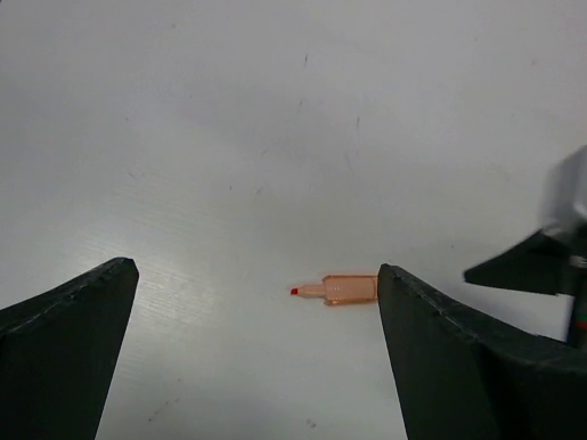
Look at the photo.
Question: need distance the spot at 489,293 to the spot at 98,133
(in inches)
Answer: Roughly 16.1 in.

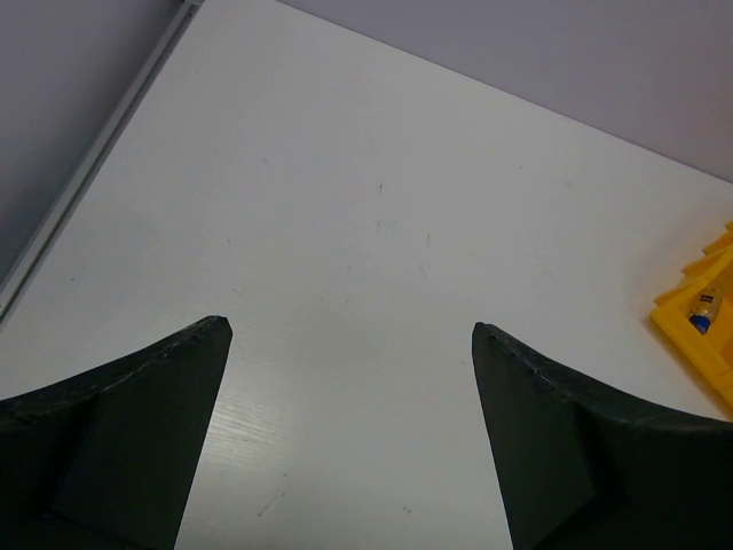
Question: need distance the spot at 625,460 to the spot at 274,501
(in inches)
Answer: Roughly 15.3 in.

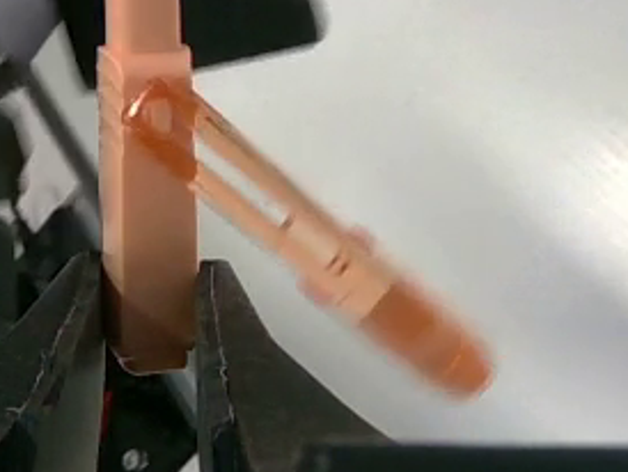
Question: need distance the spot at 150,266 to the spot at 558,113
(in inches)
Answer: Roughly 11.8 in.

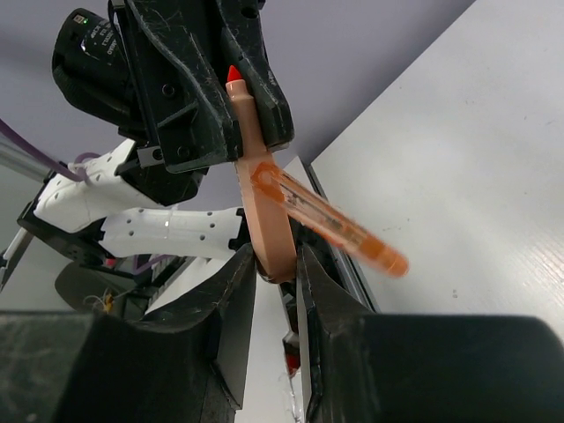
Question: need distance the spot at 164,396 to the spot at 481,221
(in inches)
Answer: Roughly 15.4 in.

